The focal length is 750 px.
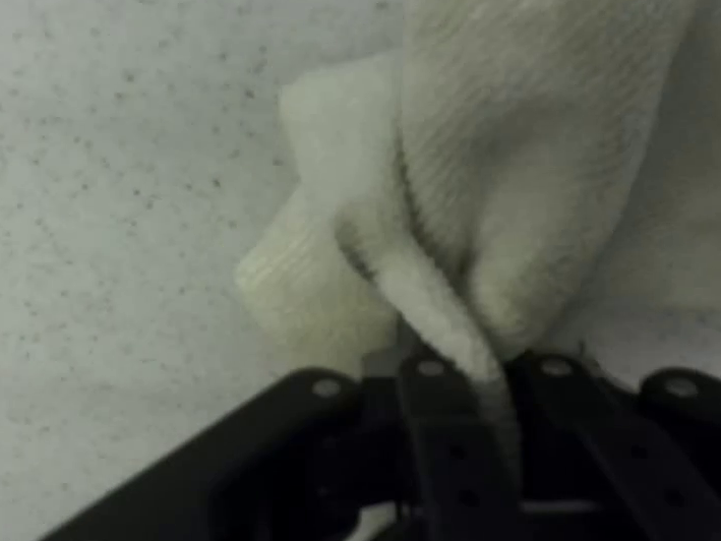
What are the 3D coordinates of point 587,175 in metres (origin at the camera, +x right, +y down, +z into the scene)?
(0.040, -0.017, 0.134)

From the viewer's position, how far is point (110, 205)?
18.0cm

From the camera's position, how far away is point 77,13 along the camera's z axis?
0.152m

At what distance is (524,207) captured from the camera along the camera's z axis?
5.39 inches

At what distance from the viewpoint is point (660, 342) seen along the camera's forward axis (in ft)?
0.732

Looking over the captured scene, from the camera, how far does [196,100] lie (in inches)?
6.53

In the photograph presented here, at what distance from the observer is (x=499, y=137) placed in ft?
0.431

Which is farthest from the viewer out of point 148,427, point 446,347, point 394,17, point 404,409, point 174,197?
point 148,427

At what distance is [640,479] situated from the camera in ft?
0.312

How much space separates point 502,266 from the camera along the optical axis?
0.140 metres

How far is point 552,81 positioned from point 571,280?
0.037 m

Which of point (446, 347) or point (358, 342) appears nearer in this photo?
point (446, 347)

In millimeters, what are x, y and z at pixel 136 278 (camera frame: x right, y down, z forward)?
(-59, 2, 194)

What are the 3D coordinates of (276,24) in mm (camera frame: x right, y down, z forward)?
(-18, -53, 157)

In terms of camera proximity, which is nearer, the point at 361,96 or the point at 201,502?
the point at 201,502

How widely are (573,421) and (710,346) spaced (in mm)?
136

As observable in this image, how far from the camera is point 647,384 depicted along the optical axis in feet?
0.413

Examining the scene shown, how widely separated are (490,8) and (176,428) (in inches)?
6.31

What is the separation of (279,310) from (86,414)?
0.099 metres

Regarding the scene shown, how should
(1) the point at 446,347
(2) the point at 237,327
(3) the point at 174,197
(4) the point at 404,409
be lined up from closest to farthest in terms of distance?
(4) the point at 404,409, (1) the point at 446,347, (3) the point at 174,197, (2) the point at 237,327

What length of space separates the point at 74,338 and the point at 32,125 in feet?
0.214

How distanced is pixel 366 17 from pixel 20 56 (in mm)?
75

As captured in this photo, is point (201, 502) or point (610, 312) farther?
point (610, 312)
